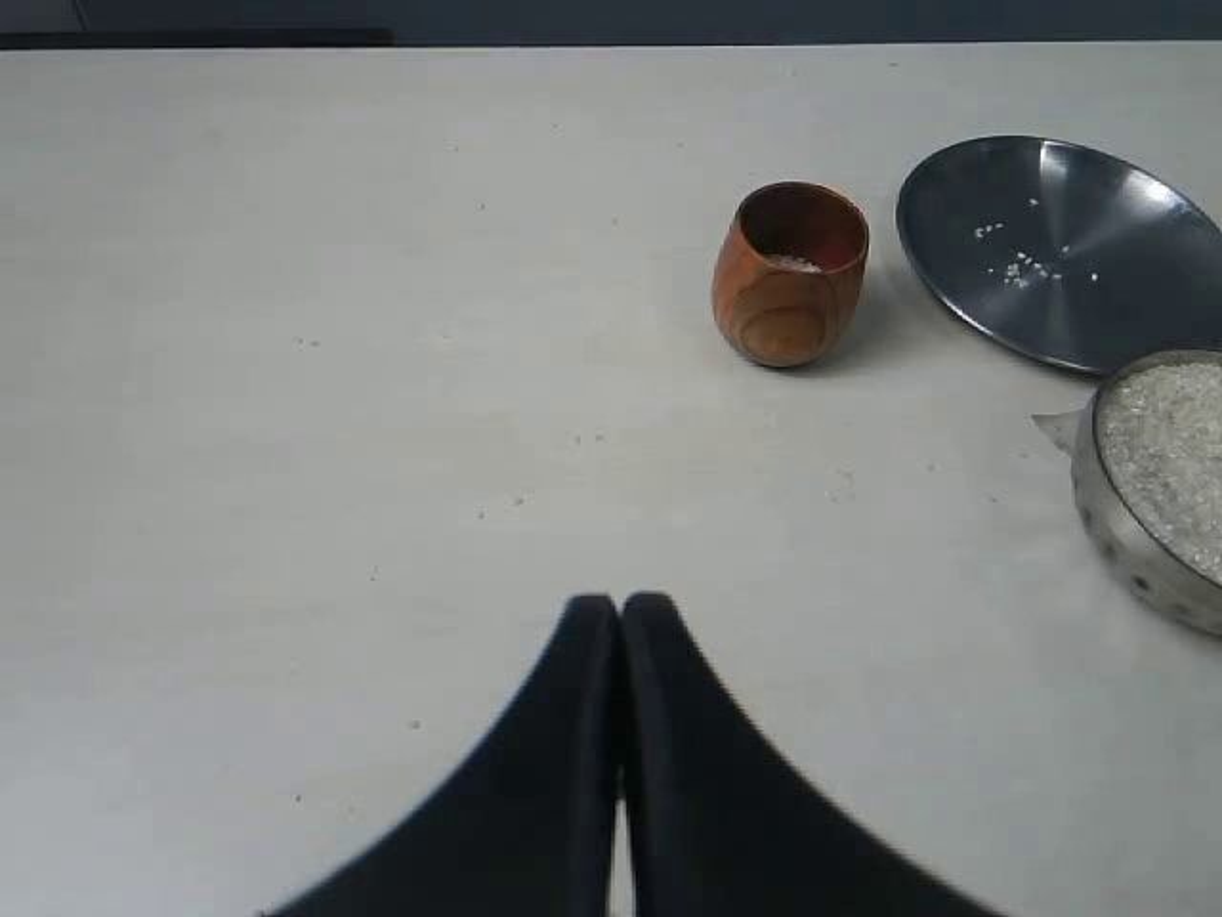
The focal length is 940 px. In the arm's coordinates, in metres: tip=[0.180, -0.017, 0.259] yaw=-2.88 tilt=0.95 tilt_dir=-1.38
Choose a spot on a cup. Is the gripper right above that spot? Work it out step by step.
Cup: at (816, 276)
Spot straight below the gripper: (536, 913)
Gap right in the image ≈ 0.115 m
Gap up in the image ≈ 0.257 m
Image right, in the arm's axes = (cos(yaw), sin(yaw)) = (cos(-2.88), sin(-2.88)) = (-0.966, -0.259)
Image up, in the arm's axes = (-sin(yaw), cos(yaw)) = (0.259, -0.966)
Move = gap right × image right + gap up × image up = 0.115 × (-0.966, -0.259) + 0.257 × (0.259, -0.966) = (-0.045, -0.278) m
New position = tip + move = (0.180, -0.017) + (-0.045, -0.278) = (0.135, -0.295) m
Distance to move = √((-0.045)² + (-0.278)²) = 0.282 m
Lined up (within 0.02 m)? 0.282 ≥ 0.02, so no
